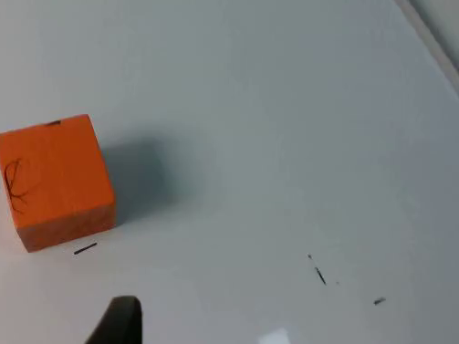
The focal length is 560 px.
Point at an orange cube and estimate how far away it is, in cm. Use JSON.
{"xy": [56, 181], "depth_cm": 27.6}
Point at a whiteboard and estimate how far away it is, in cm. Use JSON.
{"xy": [273, 110], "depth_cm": 37.7}
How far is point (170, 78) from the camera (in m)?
0.38
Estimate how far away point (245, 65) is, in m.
0.39
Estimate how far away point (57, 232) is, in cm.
29.1
